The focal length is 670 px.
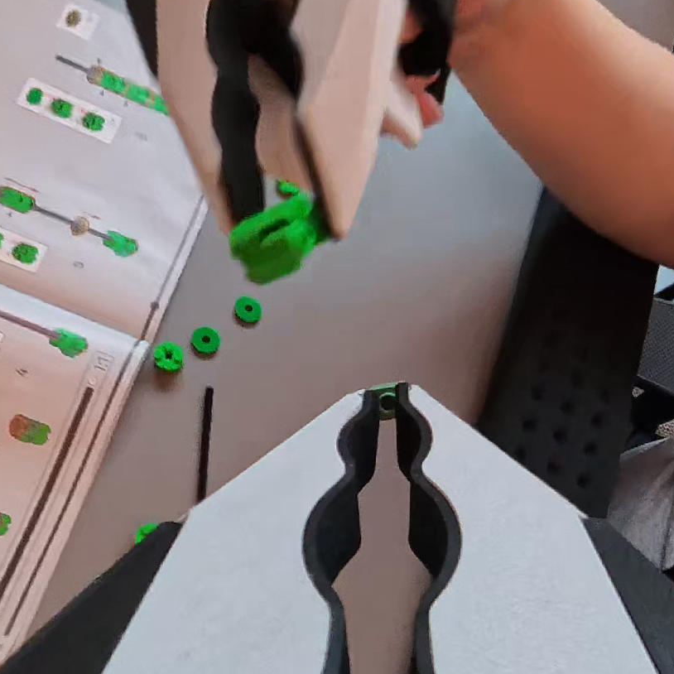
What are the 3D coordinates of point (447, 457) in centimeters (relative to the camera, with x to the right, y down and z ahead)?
(1.9, 2.1, 10.6)

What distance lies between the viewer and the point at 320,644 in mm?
72

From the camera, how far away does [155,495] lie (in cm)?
37.6

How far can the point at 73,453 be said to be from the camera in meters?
0.371

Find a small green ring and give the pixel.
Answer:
[385,399]

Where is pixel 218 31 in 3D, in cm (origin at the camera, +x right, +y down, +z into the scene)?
(-3.0, -7.9, 20.2)

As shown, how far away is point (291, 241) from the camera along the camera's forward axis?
0.529 feet

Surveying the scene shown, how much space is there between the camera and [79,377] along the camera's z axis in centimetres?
37.7

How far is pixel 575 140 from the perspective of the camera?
0.377 metres

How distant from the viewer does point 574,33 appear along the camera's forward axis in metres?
0.340

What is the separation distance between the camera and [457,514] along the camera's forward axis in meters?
0.092
